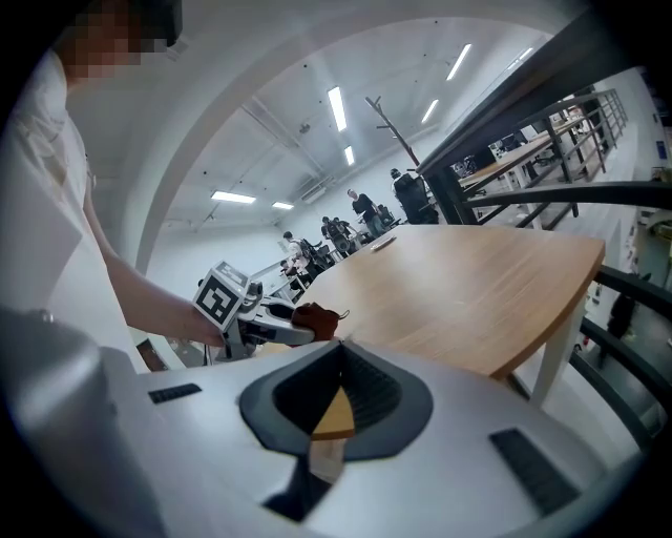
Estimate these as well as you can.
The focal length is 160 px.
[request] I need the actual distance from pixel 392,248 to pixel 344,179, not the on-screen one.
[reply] I'd say 204.1 inches.
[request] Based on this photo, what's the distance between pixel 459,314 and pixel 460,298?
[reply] Best guess: 1.4 inches.
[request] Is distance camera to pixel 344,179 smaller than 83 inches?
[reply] No.
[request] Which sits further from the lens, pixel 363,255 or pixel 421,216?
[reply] Pixel 421,216 lies farther out.
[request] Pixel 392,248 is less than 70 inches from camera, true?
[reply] Yes.
